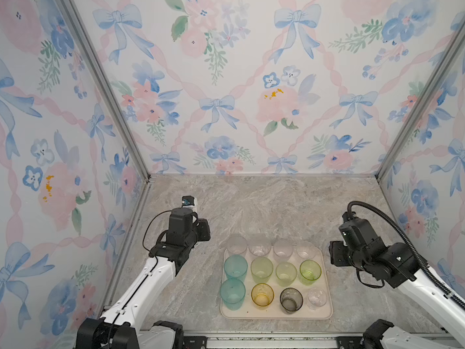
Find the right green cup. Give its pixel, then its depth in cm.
(310, 270), 90.3 cm
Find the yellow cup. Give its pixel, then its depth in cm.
(262, 295), 85.4 cm
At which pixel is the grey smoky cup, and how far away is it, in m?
(291, 300), 0.848 m
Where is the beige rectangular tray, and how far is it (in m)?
(268, 287), 0.810 m
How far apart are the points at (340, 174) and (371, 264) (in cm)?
84.3
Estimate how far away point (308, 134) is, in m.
1.112
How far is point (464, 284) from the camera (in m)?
0.779
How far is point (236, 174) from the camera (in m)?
1.292
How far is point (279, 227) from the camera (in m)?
1.053
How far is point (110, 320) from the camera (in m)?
0.426
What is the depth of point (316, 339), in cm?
79.0
